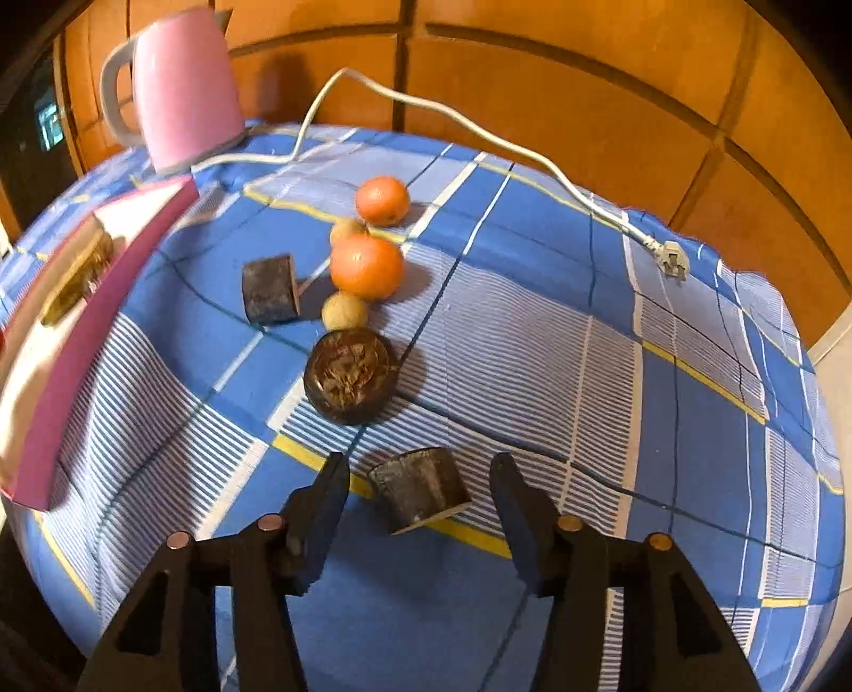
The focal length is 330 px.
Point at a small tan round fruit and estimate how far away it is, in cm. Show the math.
Location: (344, 311)
Opposite edges: (321, 313), (367, 307)
Apparent size = √((367 − 321)² + (313 − 307)²) = 46 px
Physical size ≈ 2.3 cm
Depth = focal length × physical size / apparent size = 330 × 2.3 / 46 = 16.5 cm
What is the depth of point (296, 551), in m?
0.069
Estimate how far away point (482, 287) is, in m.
0.196
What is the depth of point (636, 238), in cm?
26.3
